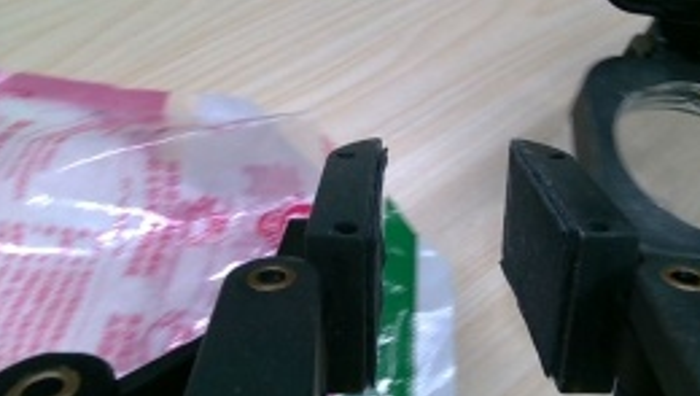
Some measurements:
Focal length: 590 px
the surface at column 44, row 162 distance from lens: 0.202 meters
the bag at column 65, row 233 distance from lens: 0.199 meters
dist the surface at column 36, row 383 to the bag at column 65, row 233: 0.148 meters
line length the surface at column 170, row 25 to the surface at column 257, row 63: 0.052 meters
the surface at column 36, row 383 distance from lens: 0.063 meters
